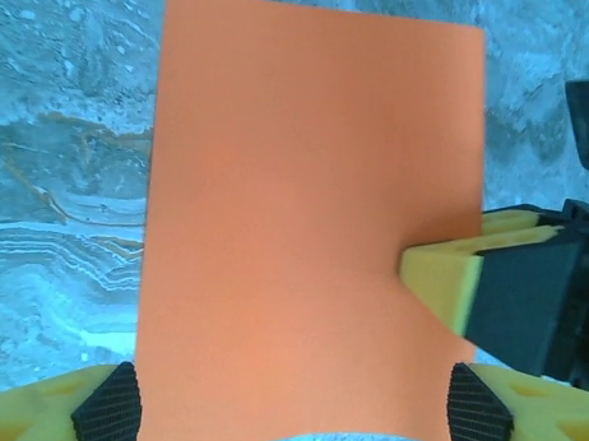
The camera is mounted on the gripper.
true distance point (109, 433) to point (361, 417)	0.186 m
true distance the sheet at (300, 217) to point (101, 5)	0.114 m
true distance point (319, 318) to point (190, 259)	0.068 m
